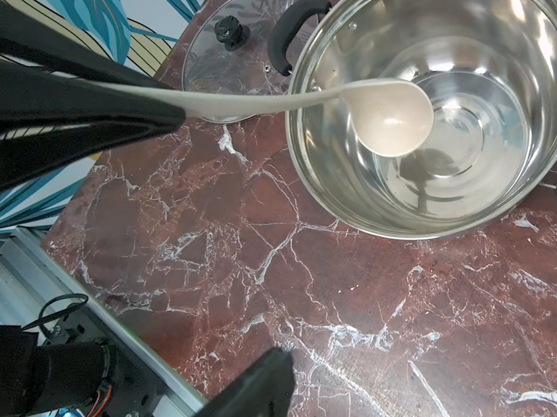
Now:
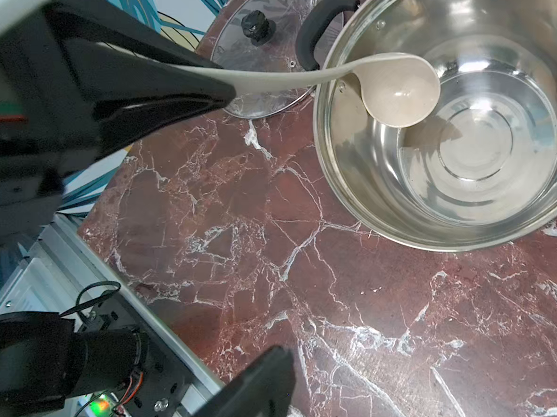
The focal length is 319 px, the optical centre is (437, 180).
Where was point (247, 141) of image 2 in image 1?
[222, 145]
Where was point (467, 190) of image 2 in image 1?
[441, 186]
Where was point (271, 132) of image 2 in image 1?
[246, 136]
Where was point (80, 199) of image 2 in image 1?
[43, 212]
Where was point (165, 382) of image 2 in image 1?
[136, 394]
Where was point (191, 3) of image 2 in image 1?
[163, 9]
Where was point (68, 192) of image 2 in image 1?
[29, 204]
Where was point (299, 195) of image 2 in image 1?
[275, 197]
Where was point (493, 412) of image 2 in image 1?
[469, 401]
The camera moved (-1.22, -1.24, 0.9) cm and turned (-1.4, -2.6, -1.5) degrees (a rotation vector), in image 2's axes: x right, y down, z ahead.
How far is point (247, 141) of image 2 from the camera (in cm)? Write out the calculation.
Same point in image 1: (222, 145)
Lens distortion: small
With the camera's turn undone = (222, 145) rotated by (1.4, 2.6, 1.5) degrees = (243, 133)
Disparity in y = 133 − 141 = -8 px, too small to triangulate
Estimated depth ≈ 46.3 cm
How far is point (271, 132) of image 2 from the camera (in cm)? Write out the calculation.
Same point in image 1: (246, 136)
Lens distortion: small
With the camera's turn undone = (246, 136) rotated by (1.4, 2.6, 1.5) degrees = (266, 125)
Disparity in y = 125 − 132 = -7 px, too small to triangulate
Estimated depth ≈ 45.5 cm
